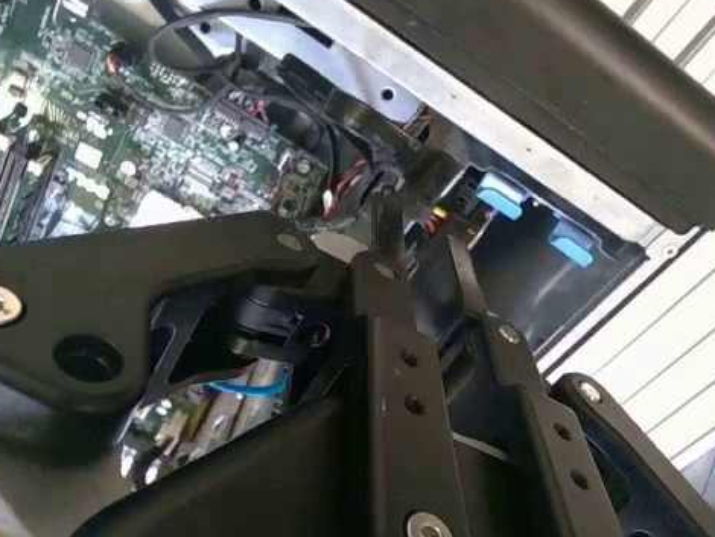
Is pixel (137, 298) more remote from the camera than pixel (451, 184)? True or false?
False.
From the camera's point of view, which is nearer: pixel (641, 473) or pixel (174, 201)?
Pixel (641, 473).
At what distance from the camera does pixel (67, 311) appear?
Approximately 7.6 centimeters.
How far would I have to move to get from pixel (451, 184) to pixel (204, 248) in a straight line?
Approximately 12.2 centimeters.
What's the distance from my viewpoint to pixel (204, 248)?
Approximately 10.0 centimeters.
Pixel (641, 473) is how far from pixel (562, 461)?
Approximately 2.4 centimeters.
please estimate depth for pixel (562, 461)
Approximately 8.7 centimeters.
